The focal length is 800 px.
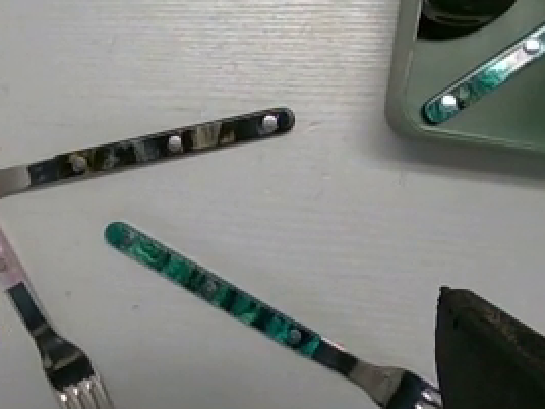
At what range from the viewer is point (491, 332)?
118 mm

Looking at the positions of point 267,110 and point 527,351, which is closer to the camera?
point 527,351

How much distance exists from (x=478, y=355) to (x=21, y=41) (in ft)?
1.05

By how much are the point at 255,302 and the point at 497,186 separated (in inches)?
5.09

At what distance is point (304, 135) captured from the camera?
0.39m

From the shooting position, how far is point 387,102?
38.4 centimetres

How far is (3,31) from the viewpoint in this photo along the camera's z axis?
1.262 feet

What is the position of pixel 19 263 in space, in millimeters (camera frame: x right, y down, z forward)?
(-125, 29, 388)

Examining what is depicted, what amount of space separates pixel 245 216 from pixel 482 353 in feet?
0.89

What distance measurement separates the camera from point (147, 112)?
387 millimetres

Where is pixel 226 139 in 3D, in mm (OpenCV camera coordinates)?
(-22, -31, 381)

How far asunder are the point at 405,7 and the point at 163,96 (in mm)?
121

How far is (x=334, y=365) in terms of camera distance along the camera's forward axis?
38.8cm

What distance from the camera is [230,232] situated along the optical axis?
1.277 ft

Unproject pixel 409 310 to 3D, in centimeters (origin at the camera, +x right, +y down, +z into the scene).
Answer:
(6.6, 5.1, 39.1)

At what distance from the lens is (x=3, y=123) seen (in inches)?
15.21

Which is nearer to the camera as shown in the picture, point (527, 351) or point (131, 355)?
point (527, 351)

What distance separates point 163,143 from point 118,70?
0.04 meters

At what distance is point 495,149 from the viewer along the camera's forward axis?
0.39 m

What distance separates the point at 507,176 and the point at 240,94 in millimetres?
134
